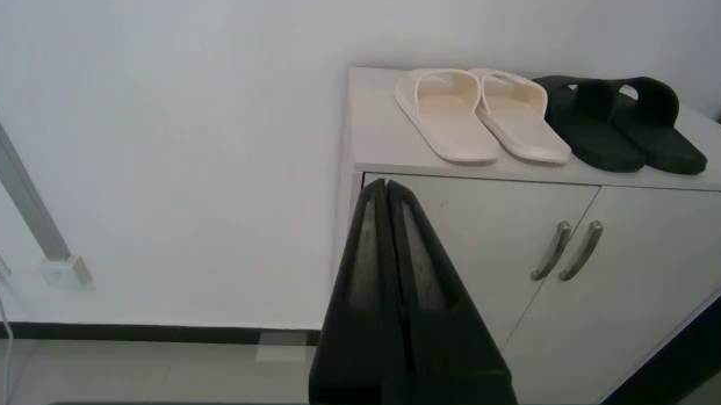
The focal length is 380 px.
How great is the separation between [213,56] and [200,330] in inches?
23.32

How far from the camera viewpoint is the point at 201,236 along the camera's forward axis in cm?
67.0

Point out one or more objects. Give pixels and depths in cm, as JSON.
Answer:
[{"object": "slippers", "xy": [484, 100], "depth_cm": 38.7}]

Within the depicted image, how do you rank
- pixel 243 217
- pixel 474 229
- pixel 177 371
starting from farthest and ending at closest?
1. pixel 177 371
2. pixel 243 217
3. pixel 474 229

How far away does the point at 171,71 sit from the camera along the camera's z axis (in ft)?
1.665

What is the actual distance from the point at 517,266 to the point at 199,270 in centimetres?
57.9

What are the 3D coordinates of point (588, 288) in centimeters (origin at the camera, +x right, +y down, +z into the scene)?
(26.4, 10.0, 43.7)

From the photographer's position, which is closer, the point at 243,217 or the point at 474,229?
the point at 474,229

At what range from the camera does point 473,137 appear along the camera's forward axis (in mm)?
340

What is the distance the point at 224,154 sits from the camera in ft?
1.909

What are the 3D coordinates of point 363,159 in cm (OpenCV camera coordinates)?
(0.2, -3.6, 31.2)

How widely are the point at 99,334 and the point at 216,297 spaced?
29.0cm

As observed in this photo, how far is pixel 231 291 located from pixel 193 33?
48.9 centimetres

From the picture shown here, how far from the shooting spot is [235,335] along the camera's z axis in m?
0.834

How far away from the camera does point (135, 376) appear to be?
0.777 m

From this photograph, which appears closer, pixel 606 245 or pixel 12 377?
pixel 606 245

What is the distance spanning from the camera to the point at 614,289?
441mm

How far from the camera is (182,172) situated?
0.593 meters
